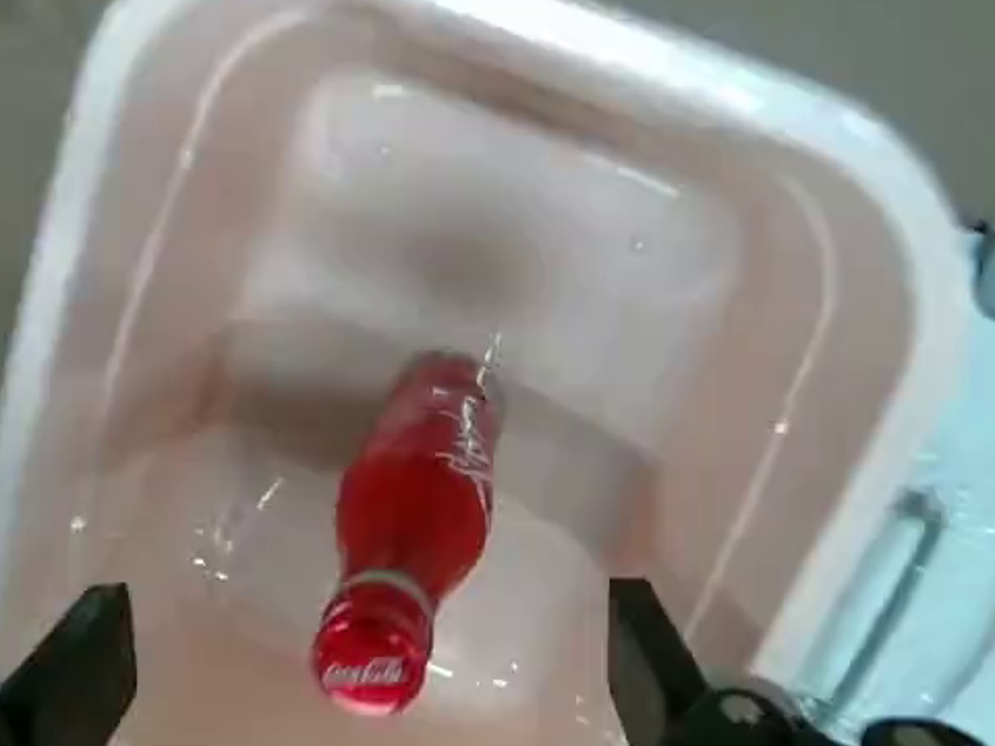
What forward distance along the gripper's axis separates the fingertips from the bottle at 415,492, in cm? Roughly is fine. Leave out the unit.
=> 9
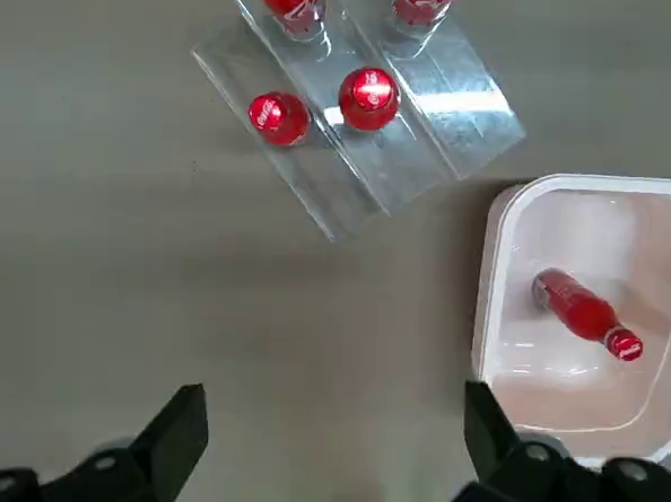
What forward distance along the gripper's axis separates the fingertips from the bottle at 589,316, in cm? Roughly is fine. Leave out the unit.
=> 32
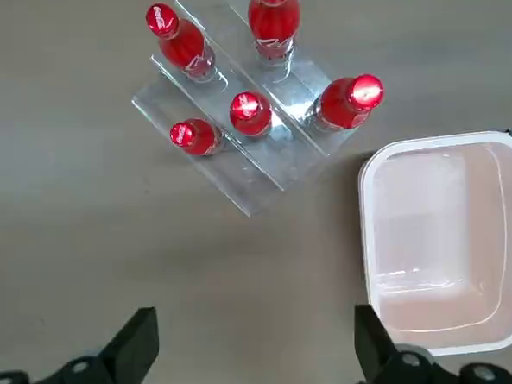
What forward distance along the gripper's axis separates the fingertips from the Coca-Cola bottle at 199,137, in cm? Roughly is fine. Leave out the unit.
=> 27
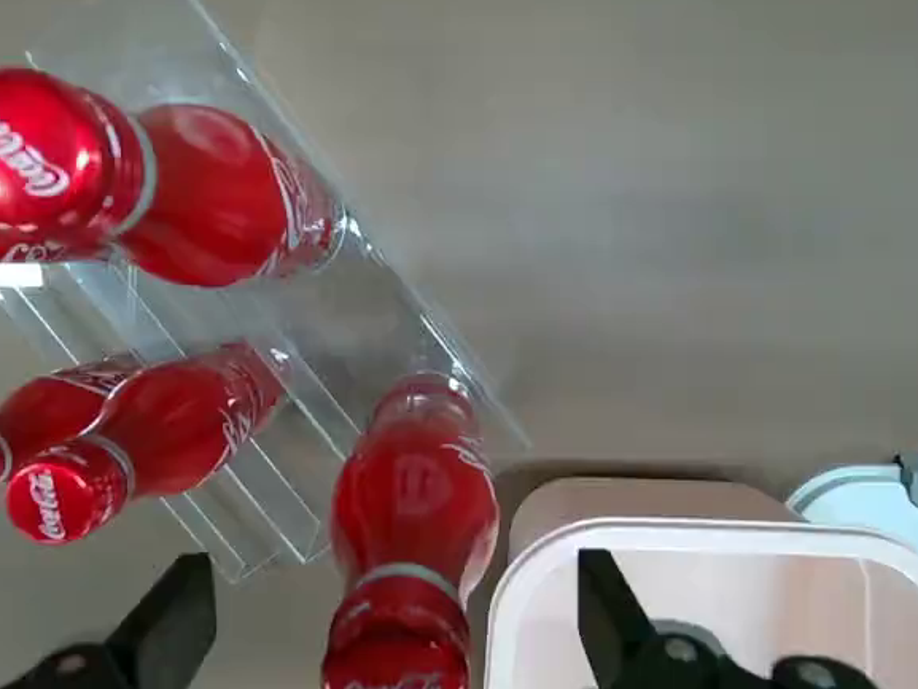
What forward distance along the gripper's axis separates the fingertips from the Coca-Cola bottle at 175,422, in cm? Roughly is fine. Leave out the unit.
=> 7
